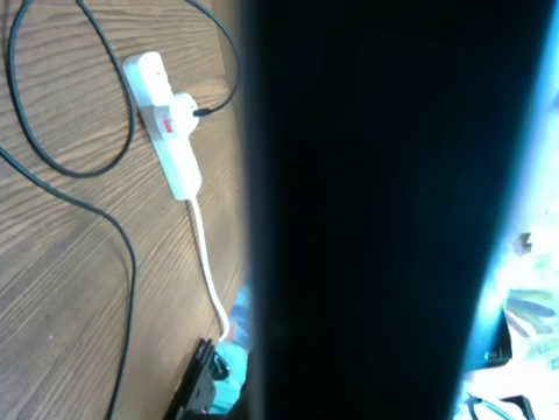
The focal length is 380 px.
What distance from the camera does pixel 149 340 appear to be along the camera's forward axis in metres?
0.50

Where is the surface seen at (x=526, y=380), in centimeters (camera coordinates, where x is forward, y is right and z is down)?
(107.0, 74.3, 51.3)

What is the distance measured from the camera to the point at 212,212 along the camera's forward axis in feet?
2.35

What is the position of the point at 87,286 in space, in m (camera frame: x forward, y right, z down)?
(0.398, -0.194, 0.078)

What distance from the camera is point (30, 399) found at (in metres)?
0.33

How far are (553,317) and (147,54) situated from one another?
44.97 inches

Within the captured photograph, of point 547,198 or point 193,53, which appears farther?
point 547,198

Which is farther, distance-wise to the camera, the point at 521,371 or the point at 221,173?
the point at 521,371

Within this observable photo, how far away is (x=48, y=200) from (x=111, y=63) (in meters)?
0.19

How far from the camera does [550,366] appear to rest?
103.4 cm

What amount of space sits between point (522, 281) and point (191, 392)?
860mm

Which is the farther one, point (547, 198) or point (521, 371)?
point (521, 371)

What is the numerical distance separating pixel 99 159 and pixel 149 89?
0.12 meters

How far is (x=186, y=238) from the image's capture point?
2.010 feet

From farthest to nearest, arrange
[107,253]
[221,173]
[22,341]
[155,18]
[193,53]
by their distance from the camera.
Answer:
[221,173], [193,53], [155,18], [107,253], [22,341]

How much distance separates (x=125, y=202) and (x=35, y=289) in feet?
0.50

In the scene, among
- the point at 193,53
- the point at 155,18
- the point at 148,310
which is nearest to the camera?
the point at 148,310

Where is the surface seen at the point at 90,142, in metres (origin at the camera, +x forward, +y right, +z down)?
(0.414, -0.199, -0.071)

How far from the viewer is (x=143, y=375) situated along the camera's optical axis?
0.48 m

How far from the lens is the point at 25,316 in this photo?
329 mm

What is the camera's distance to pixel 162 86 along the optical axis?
0.51 m

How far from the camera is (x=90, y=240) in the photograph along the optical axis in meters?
0.41

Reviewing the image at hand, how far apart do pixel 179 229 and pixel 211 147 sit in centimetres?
20.3
